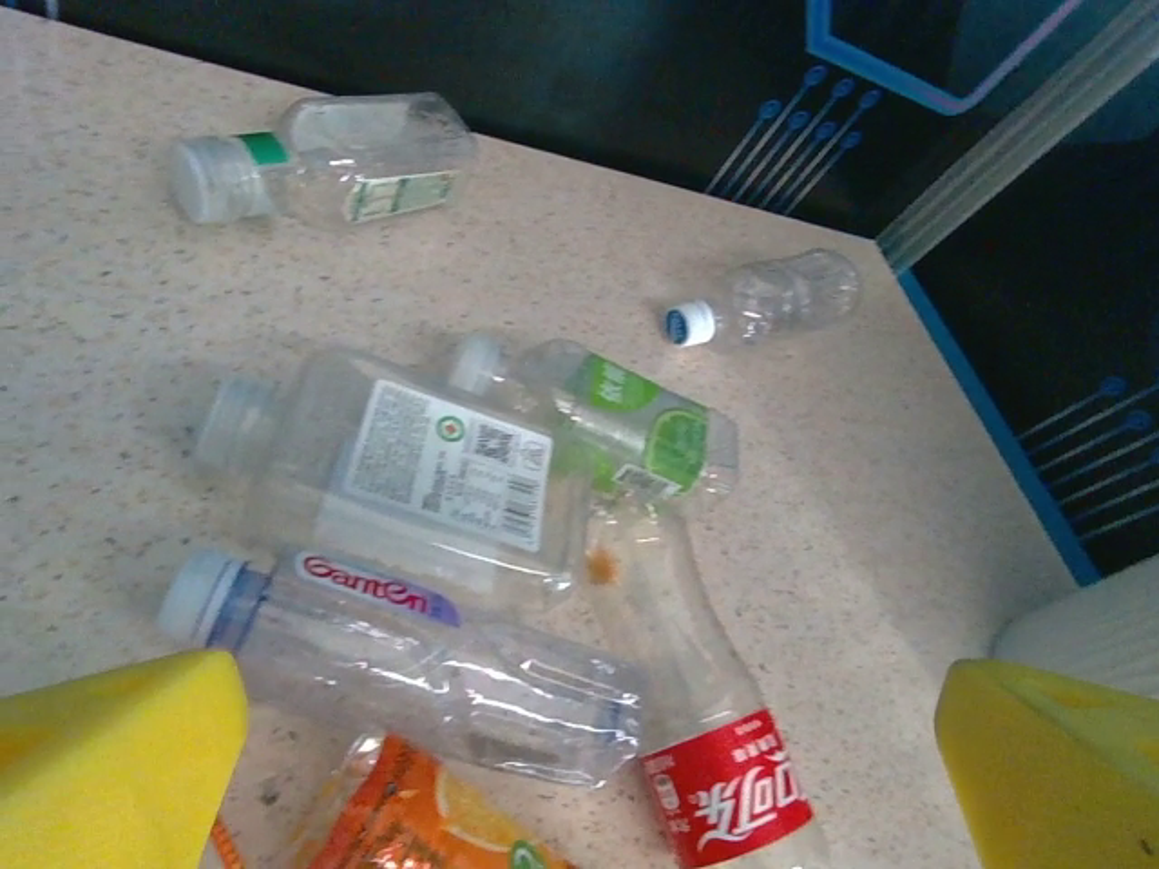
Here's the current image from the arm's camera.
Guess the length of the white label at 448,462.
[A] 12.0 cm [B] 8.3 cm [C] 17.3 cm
B
